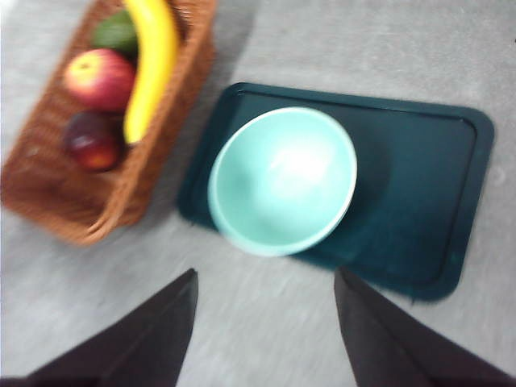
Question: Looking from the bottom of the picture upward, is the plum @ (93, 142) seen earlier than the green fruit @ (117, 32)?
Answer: yes

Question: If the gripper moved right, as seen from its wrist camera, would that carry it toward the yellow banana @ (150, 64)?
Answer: no

